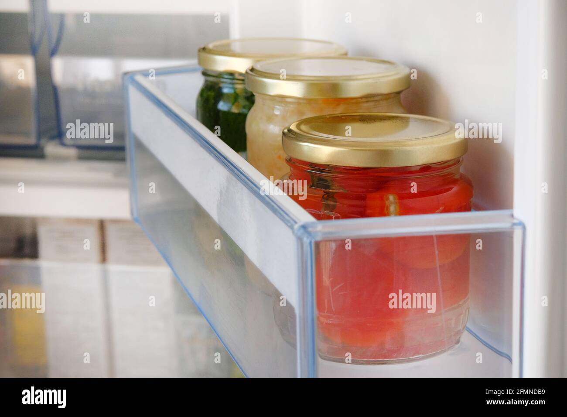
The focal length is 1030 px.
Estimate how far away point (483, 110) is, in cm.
49.6
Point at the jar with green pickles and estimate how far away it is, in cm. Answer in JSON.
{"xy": [230, 79], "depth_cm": 63.1}
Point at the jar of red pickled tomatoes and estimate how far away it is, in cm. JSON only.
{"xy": [384, 269], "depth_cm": 42.7}
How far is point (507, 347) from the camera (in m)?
0.434
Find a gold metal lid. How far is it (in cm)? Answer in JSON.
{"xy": [372, 140], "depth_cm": 46.3}
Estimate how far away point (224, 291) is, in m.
0.528
